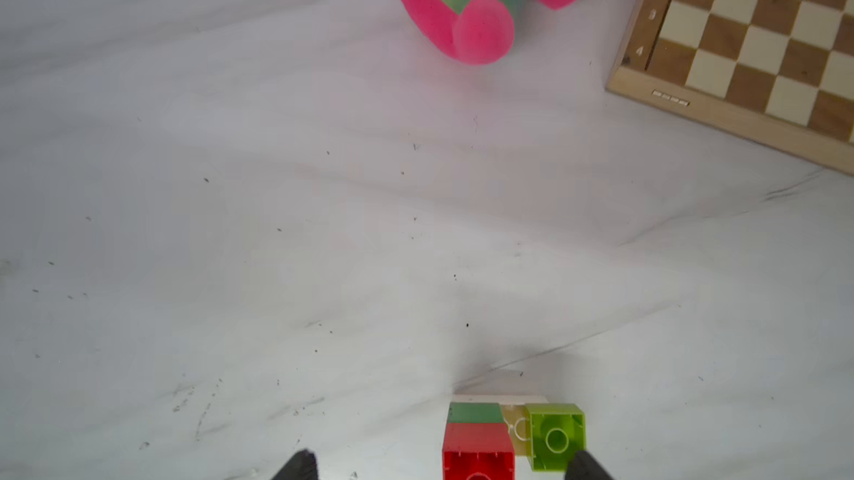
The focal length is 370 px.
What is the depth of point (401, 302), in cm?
27.3
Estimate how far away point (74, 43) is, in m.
0.32
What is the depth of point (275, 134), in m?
0.29
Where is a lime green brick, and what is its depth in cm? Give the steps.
Pixel: (555, 420)
Opposite edges: (531, 437), (585, 437)
Apparent span = 585 - 531 = 54 px
Real span ≈ 3.2 cm
Distance from the camera = focal length × real span / apparent span = 370 × 3.2 / 54 = 21.9 cm
